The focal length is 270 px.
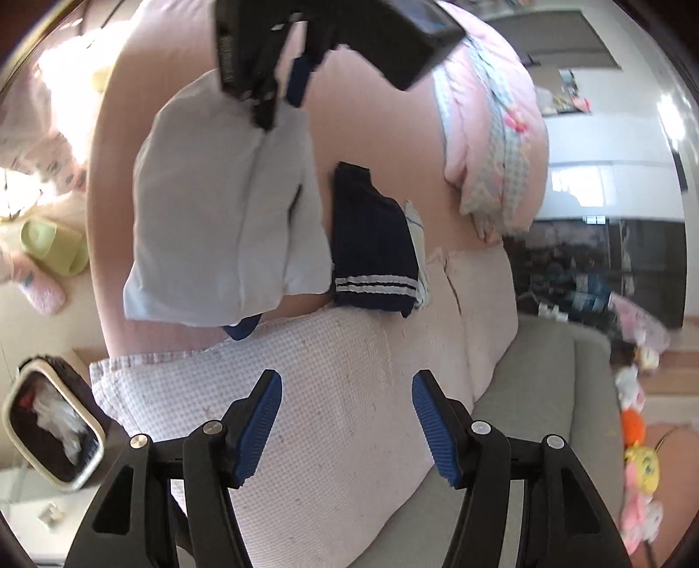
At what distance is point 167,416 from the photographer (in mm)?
197

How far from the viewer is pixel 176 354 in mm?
239

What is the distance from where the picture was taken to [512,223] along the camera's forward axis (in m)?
0.68

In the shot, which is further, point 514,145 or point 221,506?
point 514,145

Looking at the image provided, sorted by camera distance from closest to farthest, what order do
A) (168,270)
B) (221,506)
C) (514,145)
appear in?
(221,506), (168,270), (514,145)

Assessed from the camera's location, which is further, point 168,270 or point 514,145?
point 514,145

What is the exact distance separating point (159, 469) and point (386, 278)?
0.33 m

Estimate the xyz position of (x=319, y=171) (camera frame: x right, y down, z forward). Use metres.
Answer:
(-0.044, -0.194, 0.362)

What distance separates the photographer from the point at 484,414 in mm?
590

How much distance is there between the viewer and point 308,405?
28.2 cm

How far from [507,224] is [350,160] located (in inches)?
21.49

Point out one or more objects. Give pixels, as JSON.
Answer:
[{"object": "waste bin", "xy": [48, 433]}, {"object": "green slipper", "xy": [53, 245]}, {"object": "grey headboard", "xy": [546, 393]}, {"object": "waffle-textured pillow", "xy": [328, 437]}]

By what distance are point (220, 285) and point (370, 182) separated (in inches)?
12.66

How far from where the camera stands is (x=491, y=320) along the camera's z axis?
72.6cm

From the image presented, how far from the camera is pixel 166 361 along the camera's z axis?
0.741 ft

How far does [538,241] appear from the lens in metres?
1.61

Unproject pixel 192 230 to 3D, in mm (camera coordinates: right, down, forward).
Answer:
(-95, -45, 141)

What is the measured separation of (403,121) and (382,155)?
0.16m
